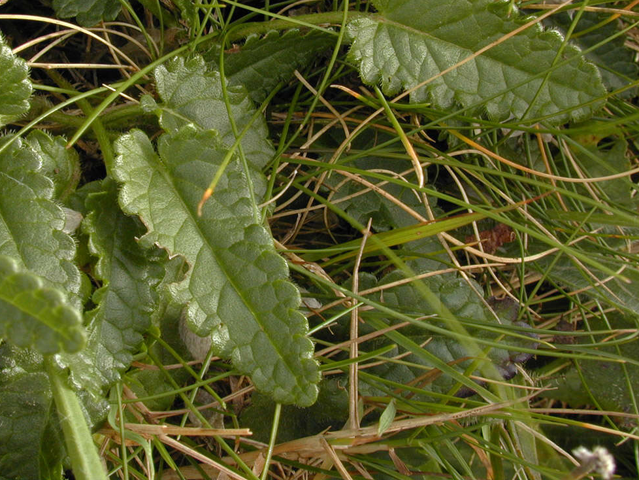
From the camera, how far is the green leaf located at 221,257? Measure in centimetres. Approx. 14.6 cm
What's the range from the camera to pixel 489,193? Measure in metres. Approx. 0.178 m
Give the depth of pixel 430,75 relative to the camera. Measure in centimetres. Approx. 16.1 cm
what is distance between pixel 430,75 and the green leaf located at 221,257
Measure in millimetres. Approx. 49 mm
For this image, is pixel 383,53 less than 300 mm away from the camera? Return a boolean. True
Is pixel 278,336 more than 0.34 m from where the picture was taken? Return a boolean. False
